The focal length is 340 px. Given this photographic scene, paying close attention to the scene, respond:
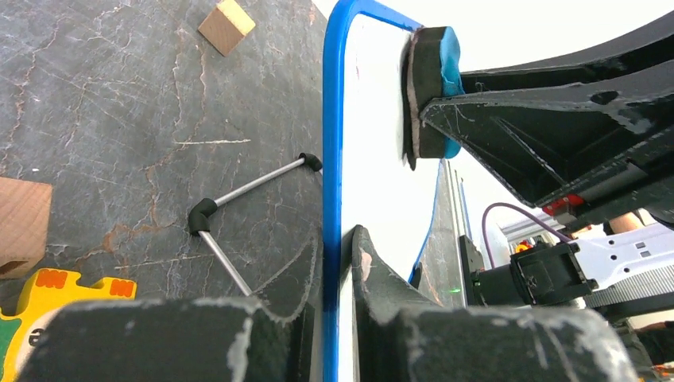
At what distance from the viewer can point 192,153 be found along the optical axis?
9.06 inches

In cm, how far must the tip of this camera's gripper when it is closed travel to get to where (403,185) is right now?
6.8

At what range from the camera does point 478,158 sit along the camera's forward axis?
0.19 m

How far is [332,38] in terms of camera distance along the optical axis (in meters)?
0.10

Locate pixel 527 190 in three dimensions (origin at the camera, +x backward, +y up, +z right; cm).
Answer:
(-18.1, 0.1, 9.8)

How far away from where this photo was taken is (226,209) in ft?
0.76

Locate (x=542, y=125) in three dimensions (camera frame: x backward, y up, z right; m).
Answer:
(-0.162, 0.032, 0.095)

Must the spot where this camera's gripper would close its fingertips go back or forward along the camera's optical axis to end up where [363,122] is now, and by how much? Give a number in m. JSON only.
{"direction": "back", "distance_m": 0.021}

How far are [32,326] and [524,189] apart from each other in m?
0.22

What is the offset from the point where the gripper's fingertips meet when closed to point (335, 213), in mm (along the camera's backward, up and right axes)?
(32, 11, -1)

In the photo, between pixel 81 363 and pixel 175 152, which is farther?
pixel 175 152

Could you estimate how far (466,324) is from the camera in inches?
1.29

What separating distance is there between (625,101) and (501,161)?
0.06 meters

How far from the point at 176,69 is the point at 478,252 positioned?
1.767ft

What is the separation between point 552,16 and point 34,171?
2.118 ft

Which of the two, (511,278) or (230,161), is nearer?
(230,161)

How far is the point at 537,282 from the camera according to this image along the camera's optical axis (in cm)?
45.2

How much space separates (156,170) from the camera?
0.670 ft

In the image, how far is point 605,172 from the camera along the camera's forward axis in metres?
0.15

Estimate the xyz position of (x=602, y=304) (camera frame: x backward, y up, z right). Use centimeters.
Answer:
(-52.3, -17.2, 40.0)

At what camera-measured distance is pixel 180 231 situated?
0.20m

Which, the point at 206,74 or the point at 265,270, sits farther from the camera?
the point at 206,74

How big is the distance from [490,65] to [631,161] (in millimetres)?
503

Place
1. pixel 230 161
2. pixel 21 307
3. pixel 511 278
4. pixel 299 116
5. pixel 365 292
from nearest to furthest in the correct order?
pixel 365 292, pixel 21 307, pixel 230 161, pixel 299 116, pixel 511 278

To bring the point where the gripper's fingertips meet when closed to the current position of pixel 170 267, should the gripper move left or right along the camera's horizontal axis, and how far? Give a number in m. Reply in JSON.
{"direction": "left", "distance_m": 0.092}

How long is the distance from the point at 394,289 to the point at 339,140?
5.0cm

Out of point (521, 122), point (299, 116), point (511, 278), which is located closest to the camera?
point (521, 122)
